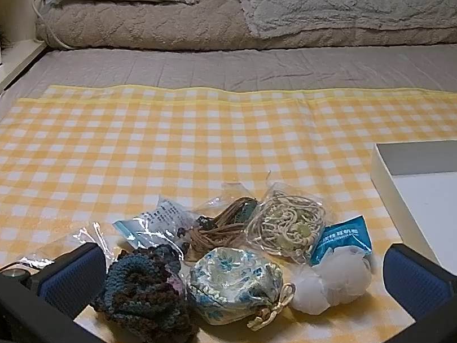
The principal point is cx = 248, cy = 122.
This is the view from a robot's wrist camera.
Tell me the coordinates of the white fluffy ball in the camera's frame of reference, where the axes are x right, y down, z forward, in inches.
(3.0, 4.4, 13.2)
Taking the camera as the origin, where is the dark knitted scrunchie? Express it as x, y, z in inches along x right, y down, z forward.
(-2.9, 4.2, 11.6)
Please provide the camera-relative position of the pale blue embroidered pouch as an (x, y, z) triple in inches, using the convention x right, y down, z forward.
(-0.3, 4.2, 12.4)
